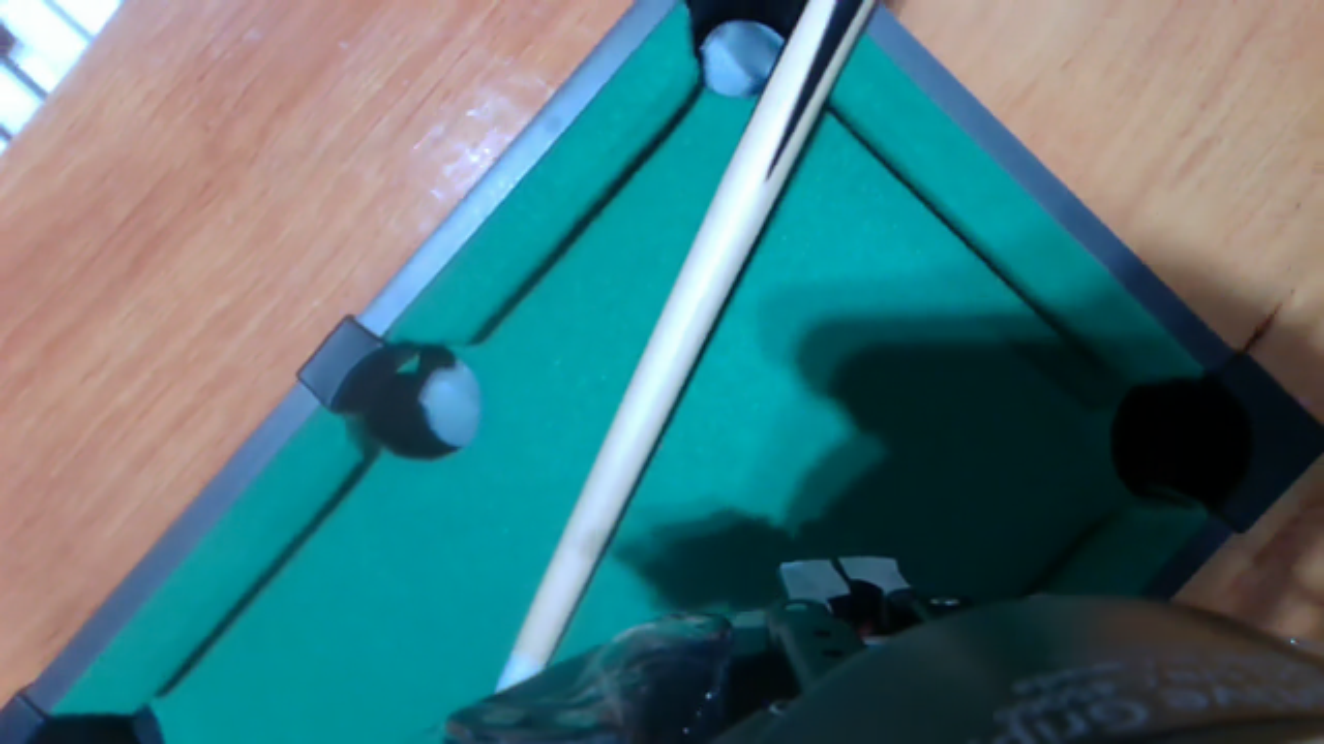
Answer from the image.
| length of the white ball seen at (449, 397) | 2.5 cm. |
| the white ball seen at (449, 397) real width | 1.7 cm. |
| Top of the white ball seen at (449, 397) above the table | 5.1 cm. |
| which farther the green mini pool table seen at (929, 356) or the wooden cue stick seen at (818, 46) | The green mini pool table. |
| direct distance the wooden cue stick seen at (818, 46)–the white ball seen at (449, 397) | 15.0 cm. |
